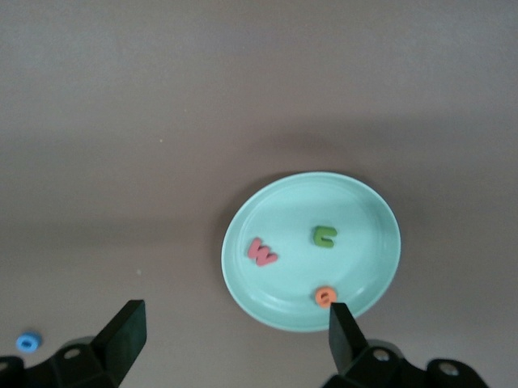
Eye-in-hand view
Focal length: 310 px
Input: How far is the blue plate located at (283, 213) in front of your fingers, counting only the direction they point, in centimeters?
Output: 18.8cm
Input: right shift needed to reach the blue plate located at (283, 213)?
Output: Yes
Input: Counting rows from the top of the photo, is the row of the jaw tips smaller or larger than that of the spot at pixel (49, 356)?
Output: Smaller
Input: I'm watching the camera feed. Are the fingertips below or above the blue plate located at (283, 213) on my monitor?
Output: Below
